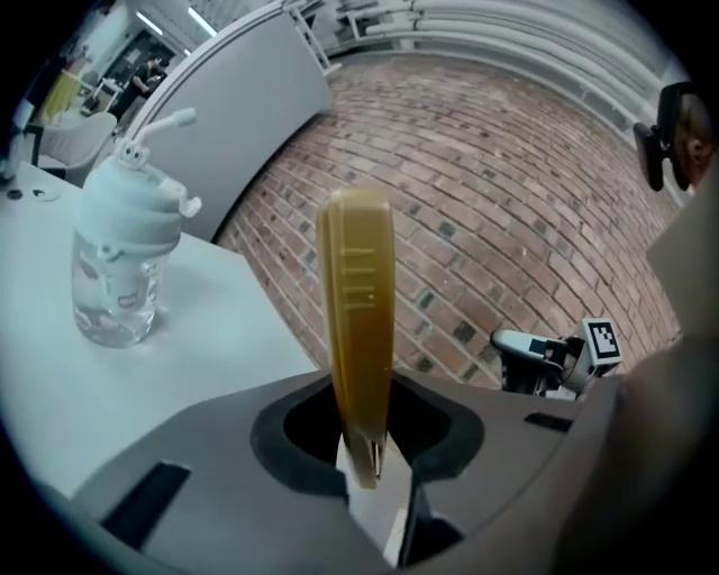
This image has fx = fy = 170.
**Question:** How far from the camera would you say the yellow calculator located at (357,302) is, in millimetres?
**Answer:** 67 mm

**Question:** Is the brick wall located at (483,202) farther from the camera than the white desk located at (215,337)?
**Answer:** Yes

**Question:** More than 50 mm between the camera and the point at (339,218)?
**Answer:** Yes

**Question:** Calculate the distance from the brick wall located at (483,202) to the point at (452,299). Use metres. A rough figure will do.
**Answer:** 0.28 m

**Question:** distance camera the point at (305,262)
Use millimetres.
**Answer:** 512 mm

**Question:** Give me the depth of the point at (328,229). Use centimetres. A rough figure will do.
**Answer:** 6 cm

